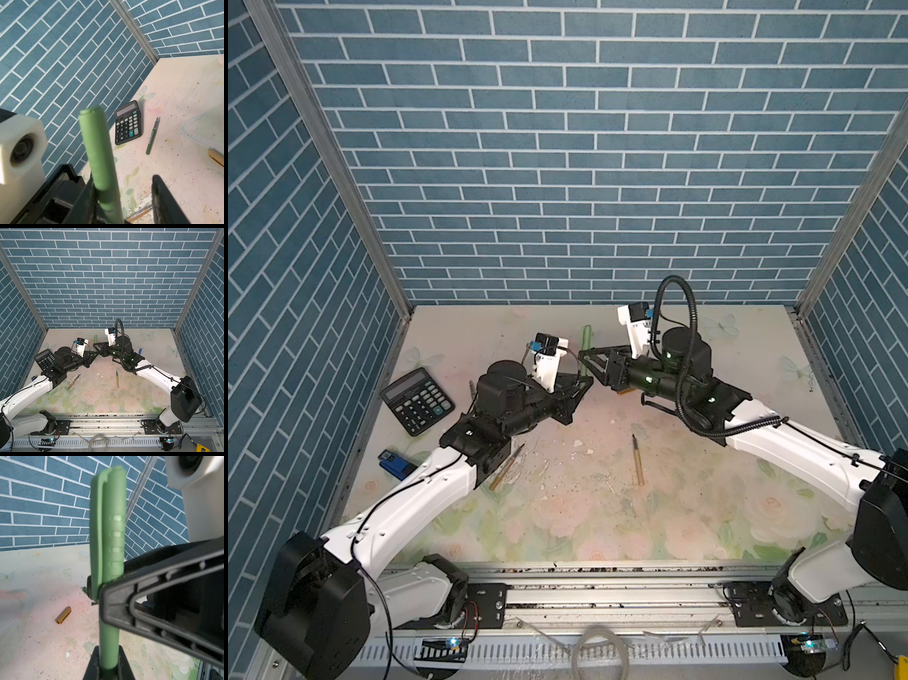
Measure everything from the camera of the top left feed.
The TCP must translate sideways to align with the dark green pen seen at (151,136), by 0.099 metres to the right.
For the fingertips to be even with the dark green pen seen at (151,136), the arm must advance 0.314 metres.
